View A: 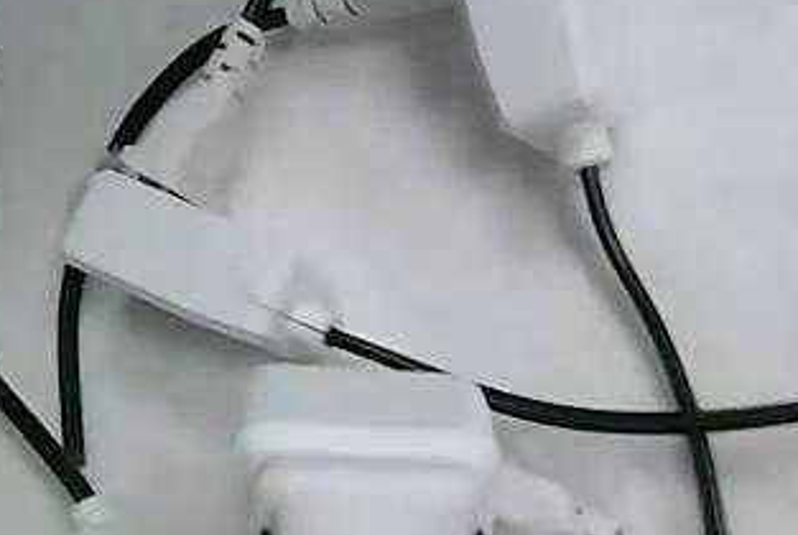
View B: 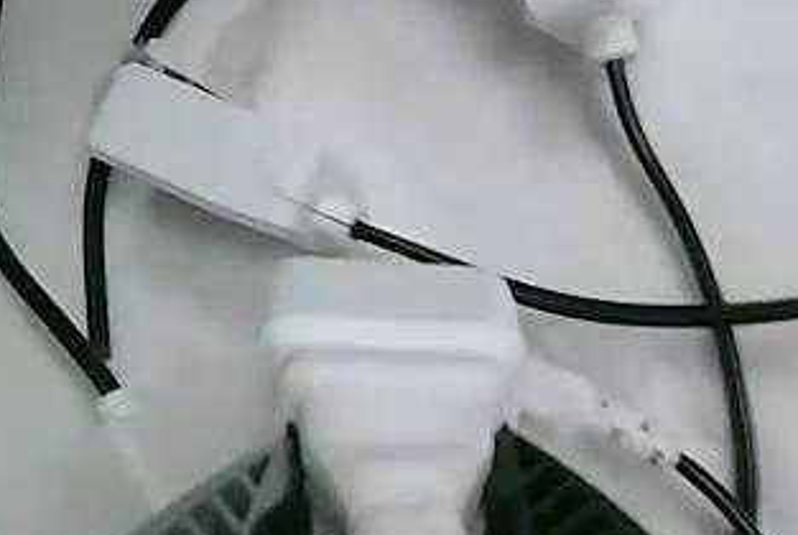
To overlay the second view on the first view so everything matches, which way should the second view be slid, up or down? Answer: down
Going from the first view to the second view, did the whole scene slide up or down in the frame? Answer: up
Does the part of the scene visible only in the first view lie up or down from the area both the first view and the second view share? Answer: up
